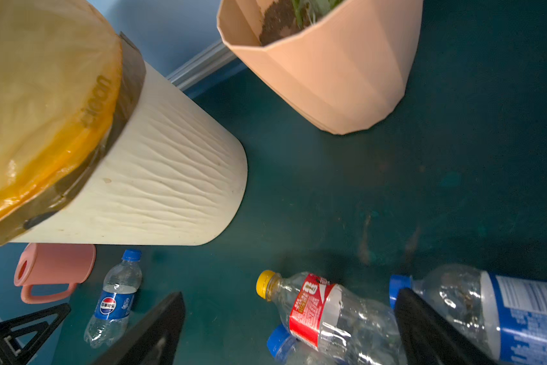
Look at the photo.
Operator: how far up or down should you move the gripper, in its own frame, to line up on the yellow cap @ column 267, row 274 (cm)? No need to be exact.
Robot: It's 13 cm down in the gripper's frame.
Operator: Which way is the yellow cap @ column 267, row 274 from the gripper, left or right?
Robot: Pretty sure it's left.
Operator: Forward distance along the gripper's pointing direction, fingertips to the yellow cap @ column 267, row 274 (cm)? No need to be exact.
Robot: 13 cm from the fingertips.
